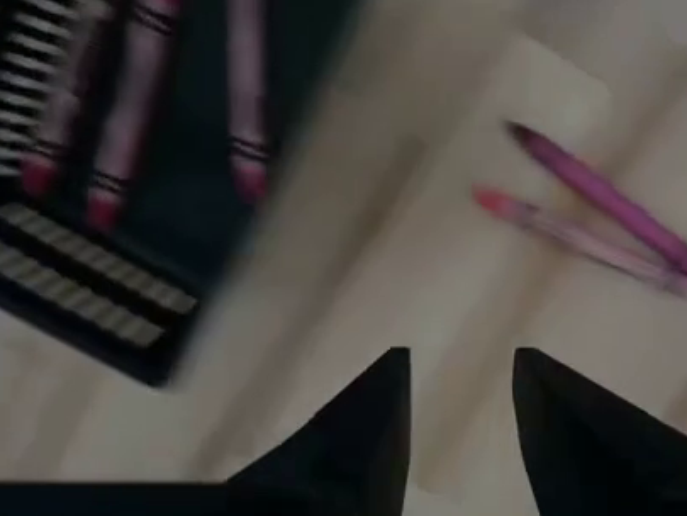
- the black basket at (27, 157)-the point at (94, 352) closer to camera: The point at (94, 352)
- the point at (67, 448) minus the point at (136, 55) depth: 0.052 m
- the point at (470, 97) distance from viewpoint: 0.196 m
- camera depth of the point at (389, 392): 0.082 m
